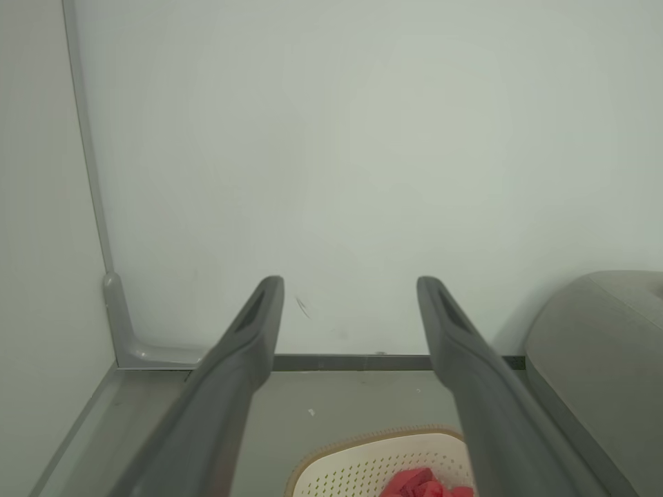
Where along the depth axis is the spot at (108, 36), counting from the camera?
That's 0.464 meters.
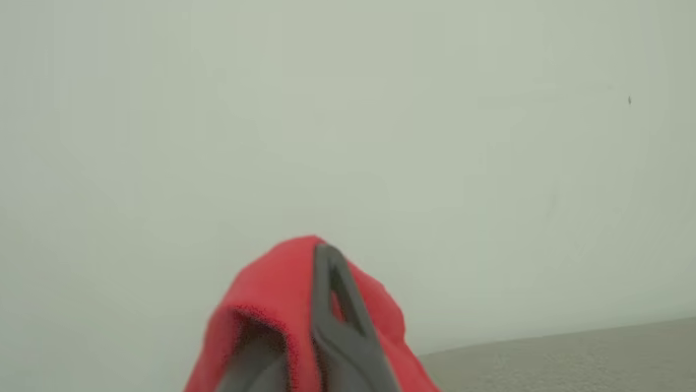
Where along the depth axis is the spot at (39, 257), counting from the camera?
That's 0.523 meters.
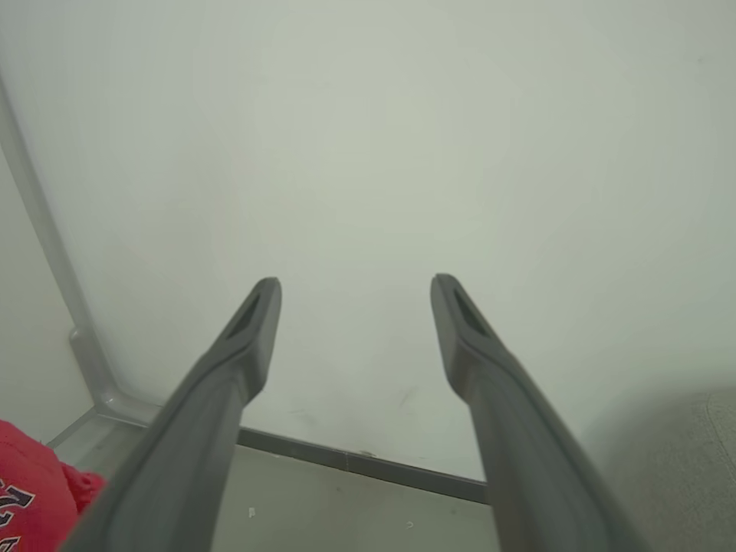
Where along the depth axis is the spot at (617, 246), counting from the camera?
That's 0.389 meters.
